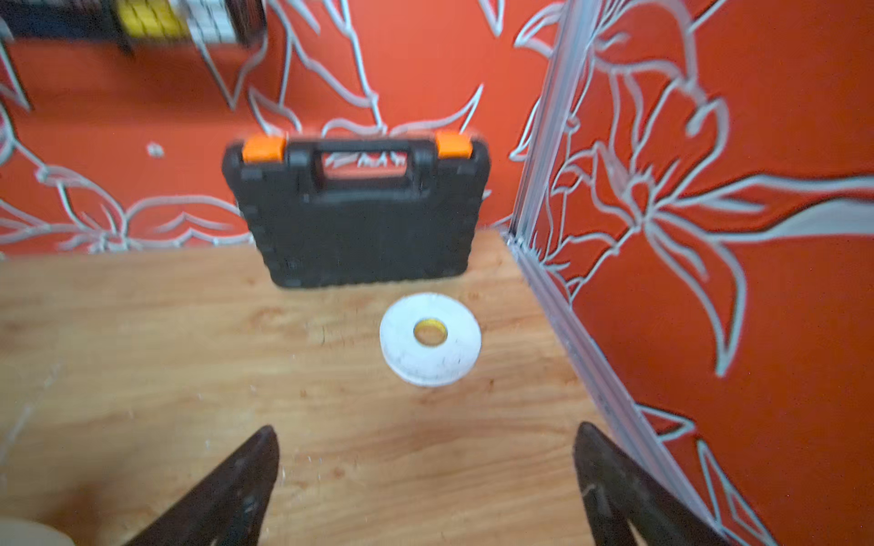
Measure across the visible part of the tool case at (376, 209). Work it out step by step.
Physical size ~ 26.1 cm
Edge pixels: (240, 212), (479, 208)
Size in the image = sqrt((479 - 240)**2 + (212 - 208)**2) = 239 px
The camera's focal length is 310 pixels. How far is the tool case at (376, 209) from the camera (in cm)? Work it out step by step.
Distance from the camera = focal length * physical size / size in the image = 310 * 26.1 / 239 = 33.9 cm
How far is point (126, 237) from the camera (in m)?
0.490
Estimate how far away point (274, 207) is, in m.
0.319
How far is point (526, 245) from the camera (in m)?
0.583
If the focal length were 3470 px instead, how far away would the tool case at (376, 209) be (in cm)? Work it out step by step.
Distance from the camera = focal length * physical size / size in the image = 3470 * 26.1 / 239 = 378.9 cm
